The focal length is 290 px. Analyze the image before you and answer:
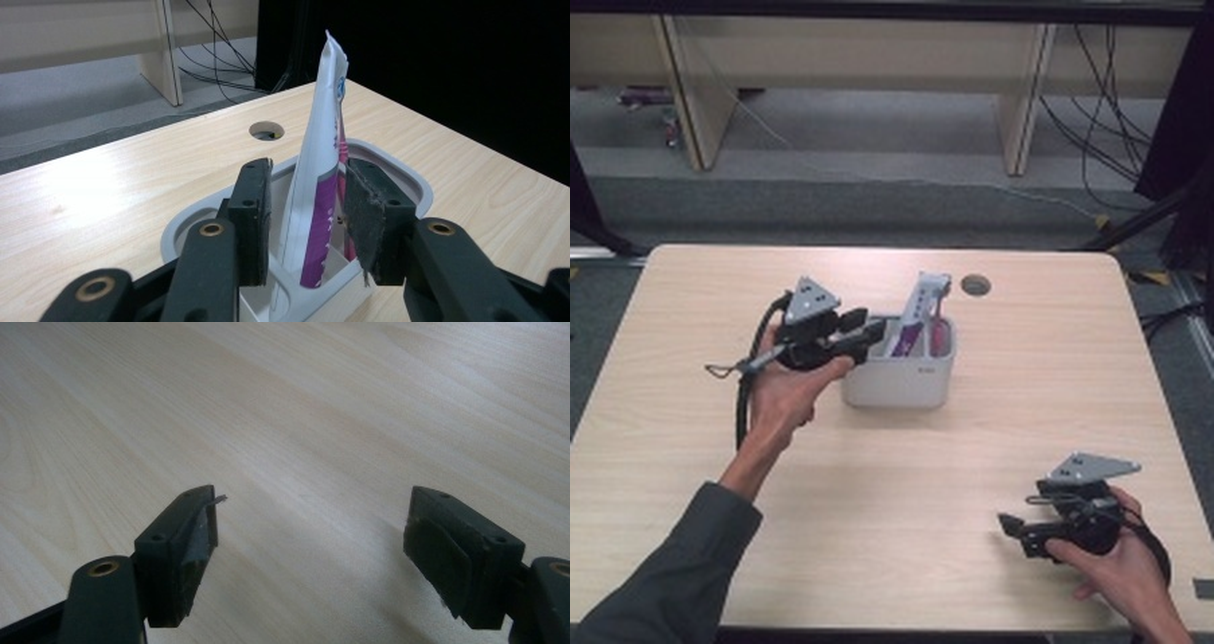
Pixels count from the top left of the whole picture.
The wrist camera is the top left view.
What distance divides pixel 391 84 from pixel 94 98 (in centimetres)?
158.4

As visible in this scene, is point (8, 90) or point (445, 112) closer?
point (445, 112)

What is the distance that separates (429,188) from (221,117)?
0.321m

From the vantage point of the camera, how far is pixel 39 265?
0.230m

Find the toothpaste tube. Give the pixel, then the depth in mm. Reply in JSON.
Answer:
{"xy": [316, 181], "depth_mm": 147}

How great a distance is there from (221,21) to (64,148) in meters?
0.966

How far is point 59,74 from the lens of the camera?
180.9cm

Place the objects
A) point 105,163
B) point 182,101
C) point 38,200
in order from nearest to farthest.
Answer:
point 38,200, point 105,163, point 182,101

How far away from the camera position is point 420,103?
0.896 m

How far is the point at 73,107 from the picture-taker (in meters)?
1.541

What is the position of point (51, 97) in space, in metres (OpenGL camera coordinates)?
(-1.291, 0.355, -1.600)

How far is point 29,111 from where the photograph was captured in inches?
57.63

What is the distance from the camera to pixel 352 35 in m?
1.012

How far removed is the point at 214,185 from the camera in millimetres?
319

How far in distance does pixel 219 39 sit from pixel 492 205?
156.8cm

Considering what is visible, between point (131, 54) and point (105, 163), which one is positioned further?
point (131, 54)

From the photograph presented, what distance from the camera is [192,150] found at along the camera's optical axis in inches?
14.29

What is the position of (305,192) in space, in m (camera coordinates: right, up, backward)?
(0.011, -0.016, -0.150)
